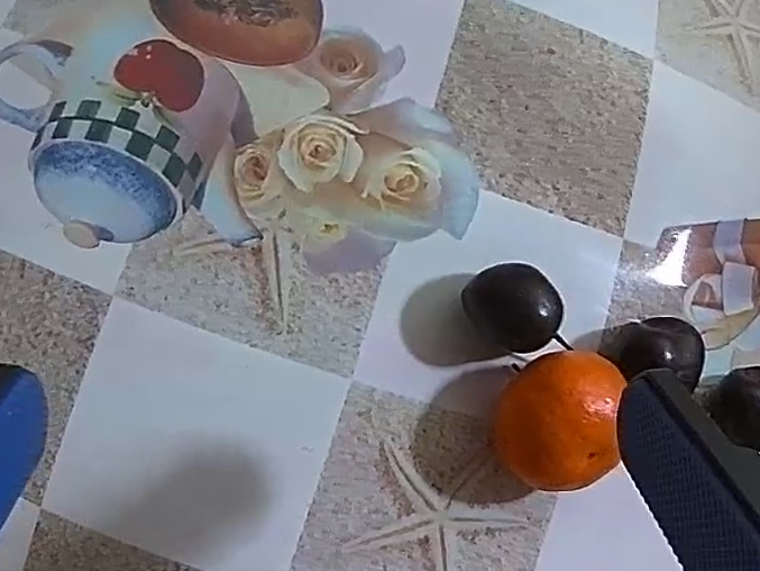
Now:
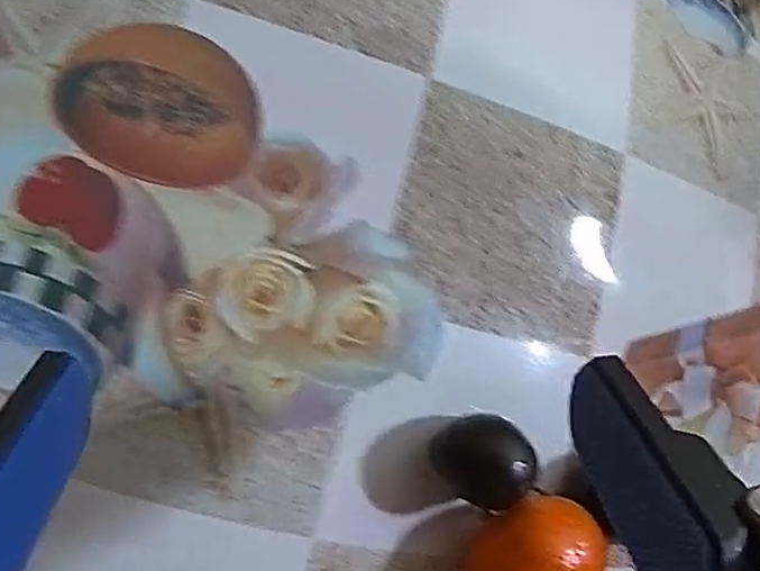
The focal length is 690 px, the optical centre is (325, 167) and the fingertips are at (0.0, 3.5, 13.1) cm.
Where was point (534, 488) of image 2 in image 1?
[561, 338]
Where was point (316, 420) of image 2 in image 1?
[360, 267]
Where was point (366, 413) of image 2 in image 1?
[407, 263]
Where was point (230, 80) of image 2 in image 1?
out of view
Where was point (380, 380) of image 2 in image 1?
[420, 234]
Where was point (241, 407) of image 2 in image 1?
[294, 249]
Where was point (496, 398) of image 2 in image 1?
[527, 253]
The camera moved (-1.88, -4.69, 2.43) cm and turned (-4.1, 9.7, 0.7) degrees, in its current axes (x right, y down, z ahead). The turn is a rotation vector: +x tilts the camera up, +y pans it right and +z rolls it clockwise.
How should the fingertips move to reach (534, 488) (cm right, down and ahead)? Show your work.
In image 1: (561, 338)
Lens distortion: too large to triangulate
Depth by eye ≈ 15.3 cm
Right of the camera ≈ 5.2 cm
Down from the camera ≈ 8.0 cm
From the fingertips = (right, down, depth) − fingertips = (5.2, 8.0, 15.3) − (0.0, 3.5, 13.1) = (5.2, 4.5, 2.2) cm
Would closing now pinch that exact spot? no
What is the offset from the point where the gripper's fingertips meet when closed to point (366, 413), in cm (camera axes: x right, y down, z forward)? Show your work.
In image 1: (407, 263)
Lens distortion: small
Without the rotation = (407, 263) rotated by (4.1, -9.7, -0.7) degrees = (290, 212)
Disparity in y = 212 − 413 = -201 px
Pixels from centre = 212 − 167 = 45 px
Depth = (focal length × move down − pixels from centre × move ahead) / disparity = (690 × (-4.69) − 45 × 2.43) / (-201) = (-3236.1 − 109.35) / (-201) = -3345.45 / (-201) = 16.6 cm
Right of the camera ≈ 1.0 cm
Down from the camera ≈ 6.2 cm
From the fingertips = (right, down, depth) − fingertips = (1.0, 6.2, 16.6) − (0.0, 3.5, 13.1) = (1.0, 2.7, 3.5) cm
Would closing now pinch that exact spot? no
